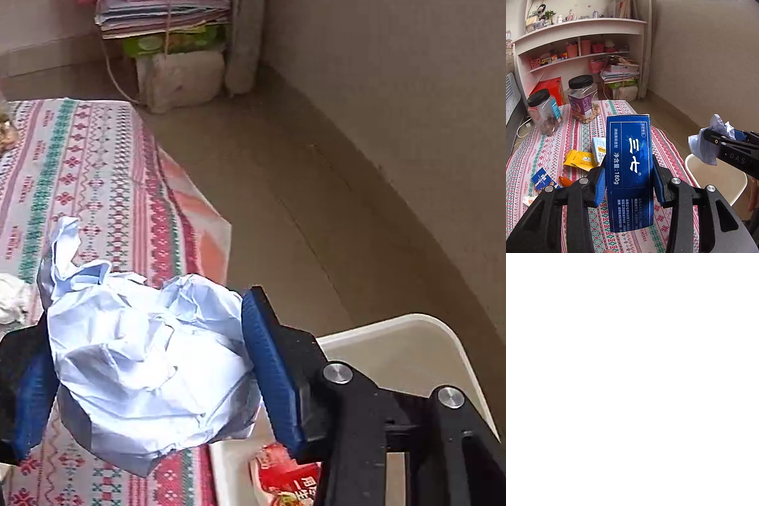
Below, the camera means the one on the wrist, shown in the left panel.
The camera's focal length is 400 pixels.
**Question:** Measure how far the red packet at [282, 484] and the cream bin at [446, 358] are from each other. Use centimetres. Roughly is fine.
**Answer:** Looks like 23 centimetres.

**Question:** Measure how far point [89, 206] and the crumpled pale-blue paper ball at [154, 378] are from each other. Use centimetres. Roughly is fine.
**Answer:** Looks like 32 centimetres.

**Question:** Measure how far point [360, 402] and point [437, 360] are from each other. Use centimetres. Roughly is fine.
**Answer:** Looks like 30 centimetres.

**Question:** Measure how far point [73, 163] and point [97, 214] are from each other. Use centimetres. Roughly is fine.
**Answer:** Looks like 8 centimetres.

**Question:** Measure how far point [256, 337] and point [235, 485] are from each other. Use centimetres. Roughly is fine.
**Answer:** Looks like 41 centimetres.

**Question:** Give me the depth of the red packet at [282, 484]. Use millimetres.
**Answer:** The red packet at [282, 484] sits about 405 millimetres away.

